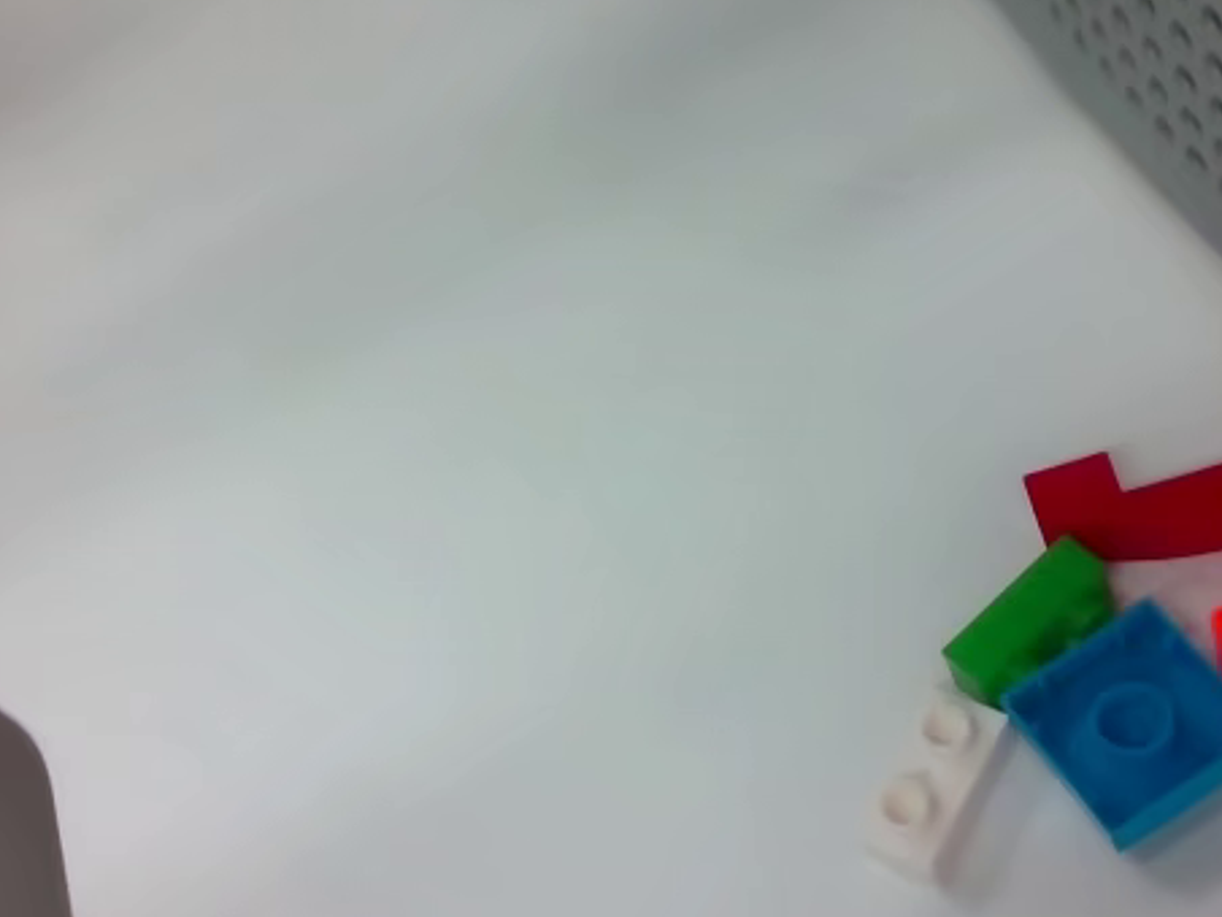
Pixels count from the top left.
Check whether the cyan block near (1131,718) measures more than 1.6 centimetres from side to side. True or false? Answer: true
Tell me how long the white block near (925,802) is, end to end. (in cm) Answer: 3.4 centimetres
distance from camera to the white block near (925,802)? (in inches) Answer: 11.6 inches
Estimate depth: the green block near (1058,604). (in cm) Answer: 29.4 centimetres
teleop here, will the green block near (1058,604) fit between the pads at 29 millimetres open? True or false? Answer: true
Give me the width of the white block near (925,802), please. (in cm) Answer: 1.4 centimetres
